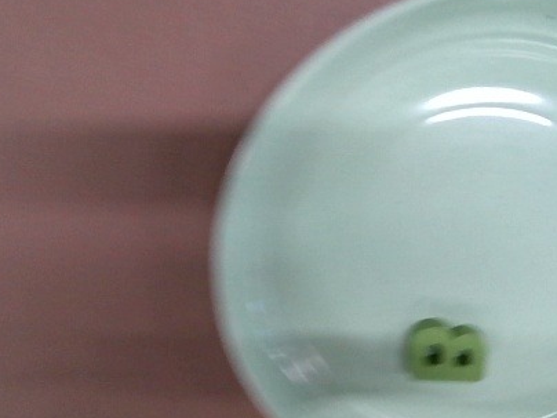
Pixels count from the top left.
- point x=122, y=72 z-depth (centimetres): 21.3
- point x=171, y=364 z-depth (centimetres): 23.7
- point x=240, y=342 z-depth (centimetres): 20.7
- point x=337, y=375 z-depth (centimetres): 22.0
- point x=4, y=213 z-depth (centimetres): 23.1
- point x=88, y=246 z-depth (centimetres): 23.0
